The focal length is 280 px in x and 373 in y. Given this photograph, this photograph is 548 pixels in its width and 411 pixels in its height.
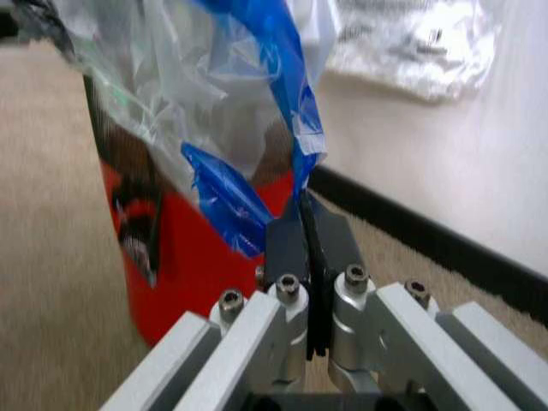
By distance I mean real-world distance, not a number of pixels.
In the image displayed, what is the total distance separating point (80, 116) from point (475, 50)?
97.3cm

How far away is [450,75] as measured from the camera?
0.372 metres

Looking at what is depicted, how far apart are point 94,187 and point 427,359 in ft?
1.998

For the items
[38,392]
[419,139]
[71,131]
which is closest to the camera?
[38,392]

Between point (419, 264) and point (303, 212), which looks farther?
point (419, 264)

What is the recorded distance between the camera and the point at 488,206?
0.387 m

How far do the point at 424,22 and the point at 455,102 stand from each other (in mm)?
95

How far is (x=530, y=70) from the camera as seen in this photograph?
1.090 ft

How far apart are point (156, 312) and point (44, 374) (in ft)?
0.393

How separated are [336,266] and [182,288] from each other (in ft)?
0.631

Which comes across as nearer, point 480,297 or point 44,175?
point 480,297

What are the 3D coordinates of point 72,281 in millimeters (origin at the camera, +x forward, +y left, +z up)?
(359, 260, -70)

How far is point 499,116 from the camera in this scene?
1.182 feet

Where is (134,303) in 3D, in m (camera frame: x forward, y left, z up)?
(0.292, 0.144, -0.075)

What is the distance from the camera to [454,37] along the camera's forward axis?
366 millimetres

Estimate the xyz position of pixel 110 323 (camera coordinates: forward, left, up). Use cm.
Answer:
(31.8, 18.5, -9.8)

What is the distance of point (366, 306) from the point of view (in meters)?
0.083

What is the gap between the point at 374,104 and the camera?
467 mm

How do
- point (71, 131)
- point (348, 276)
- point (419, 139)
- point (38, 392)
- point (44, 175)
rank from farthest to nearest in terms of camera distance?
point (71, 131) → point (44, 175) → point (419, 139) → point (38, 392) → point (348, 276)

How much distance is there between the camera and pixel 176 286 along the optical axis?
253 mm

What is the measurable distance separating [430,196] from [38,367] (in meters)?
0.529

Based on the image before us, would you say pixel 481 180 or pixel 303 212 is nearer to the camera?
pixel 303 212

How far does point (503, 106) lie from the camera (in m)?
0.356
